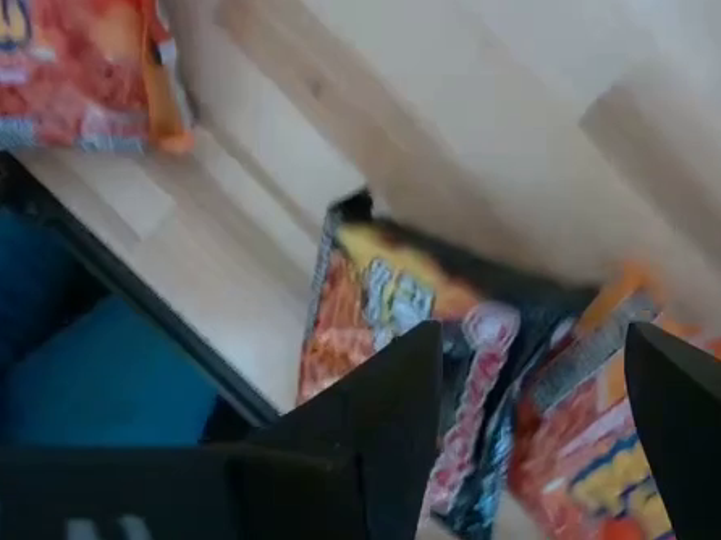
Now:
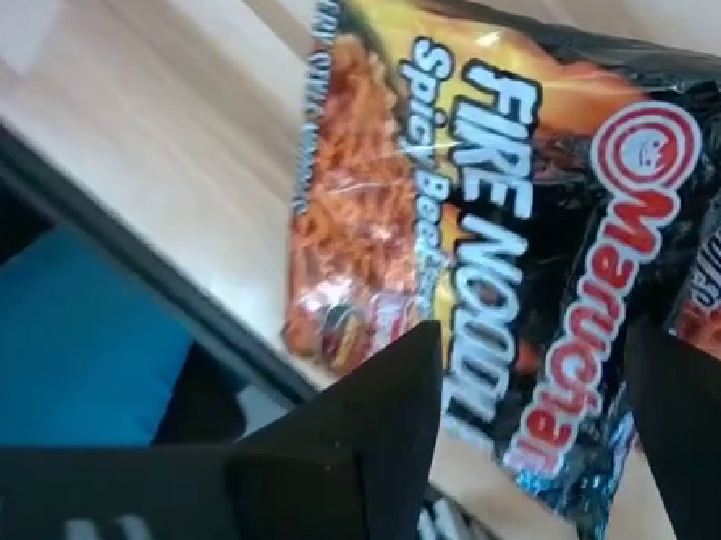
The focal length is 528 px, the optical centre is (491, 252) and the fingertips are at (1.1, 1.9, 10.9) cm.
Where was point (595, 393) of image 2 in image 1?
[474, 462]
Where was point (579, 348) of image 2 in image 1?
[461, 434]
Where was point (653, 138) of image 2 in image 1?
[494, 322]
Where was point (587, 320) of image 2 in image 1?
[465, 419]
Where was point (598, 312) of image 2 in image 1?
[469, 415]
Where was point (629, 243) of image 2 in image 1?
[483, 378]
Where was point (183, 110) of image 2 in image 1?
[238, 263]
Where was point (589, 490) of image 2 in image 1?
[473, 521]
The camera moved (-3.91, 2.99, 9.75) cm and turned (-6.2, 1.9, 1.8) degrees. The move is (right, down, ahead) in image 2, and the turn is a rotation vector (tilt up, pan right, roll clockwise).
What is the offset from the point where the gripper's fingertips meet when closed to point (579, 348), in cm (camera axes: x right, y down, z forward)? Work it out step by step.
Match in image 1: (461, 434)
Lens distortion: small
With the camera's turn undone = (461, 434) rotated by (6.2, -1.9, -1.8) degrees = (449, 374)
Disparity in x = 449 - 579 = -130 px
Pixels from centre = 449 - 491 = -42 px
Depth = (focal length * move right - pixels from centre * move ahead) / disparity = (528 * (-3.91) - (-42) * 9.75) / (-130) = (-2064.48 - (-409.5)) / (-130) = -1654.98 / (-130) = 12.7 cm
Right of the camera = (x - centre x) * depth / focal length = (579 - 491) * 12.7 / 528 = 2.1 cm
Down from the camera = (y - centre y) * depth / focal length = (348 - 252) * 12.7 / 528 = 2.3 cm
From the fingertips = (right, down, depth) - fingertips = (2.1, 2.3, 12.7) - (1.1, 1.9, 10.9) = (1.0, 0.4, 1.8) cm
Between the fingers? no
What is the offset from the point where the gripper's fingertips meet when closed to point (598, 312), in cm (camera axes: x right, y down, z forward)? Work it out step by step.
Match in image 1: (469, 415)
Lens distortion: small
With the camera's turn undone = (469, 415) rotated by (6.2, -1.9, -1.8) degrees = (456, 355)
Disparity in x = 456 - 598 = -142 px
Pixels from centre = 456 - 491 = -35 px
Depth = (focal length * move right - pixels from centre * move ahead) / disparity = (528 * (-3.91) - (-35) * 9.75) / (-142) = (-2064.48 - (-341.25)) / (-142) = -1723.23 / (-142) = 12.1 cm
Right of the camera = (x - centre x) * depth / focal length = (598 - 491) * 12.1 / 528 = 2.5 cm
Down from the camera = (y - centre y) * depth / focal length = (312 - 252) * 12.1 / 528 = 1.4 cm
From the fingertips = (right, down, depth) - fingertips = (2.5, 1.4, 12.1) - (1.1, 1.9, 10.9) = (1.4, -0.5, 1.2) cm
Between the fingers? maybe
